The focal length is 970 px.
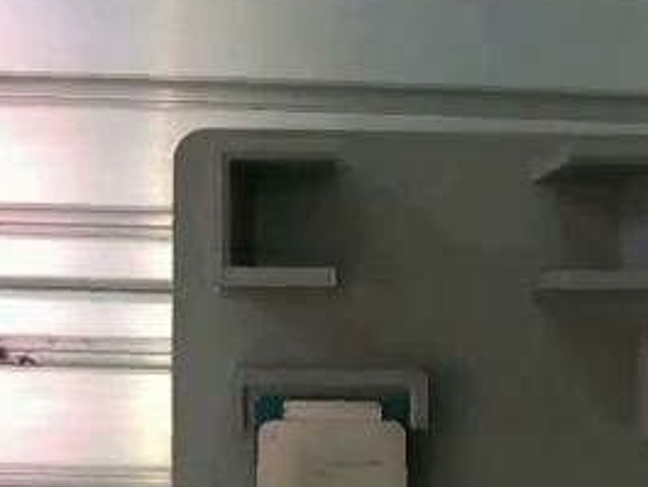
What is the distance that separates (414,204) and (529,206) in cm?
3.5

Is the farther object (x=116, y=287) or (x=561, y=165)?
(x=116, y=287)

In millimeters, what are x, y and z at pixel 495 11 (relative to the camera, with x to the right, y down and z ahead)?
(52, -70, 303)

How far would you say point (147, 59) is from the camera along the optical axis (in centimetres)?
29.9

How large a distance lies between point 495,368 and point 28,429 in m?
0.143

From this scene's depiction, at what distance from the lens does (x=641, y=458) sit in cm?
29.1

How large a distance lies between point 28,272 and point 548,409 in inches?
6.44

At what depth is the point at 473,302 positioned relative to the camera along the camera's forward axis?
29.1 centimetres

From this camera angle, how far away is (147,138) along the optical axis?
297 millimetres

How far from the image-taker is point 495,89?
301 mm

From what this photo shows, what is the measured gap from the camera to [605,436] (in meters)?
0.291

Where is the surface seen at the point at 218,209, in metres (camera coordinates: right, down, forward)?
(-0.027, -0.008, 0.253)

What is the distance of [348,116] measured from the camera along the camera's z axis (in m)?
0.301

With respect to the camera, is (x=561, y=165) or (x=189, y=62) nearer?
(x=561, y=165)

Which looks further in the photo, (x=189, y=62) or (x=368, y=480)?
(x=189, y=62)

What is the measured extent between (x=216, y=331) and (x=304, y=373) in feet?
0.100

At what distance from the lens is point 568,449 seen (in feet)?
0.952

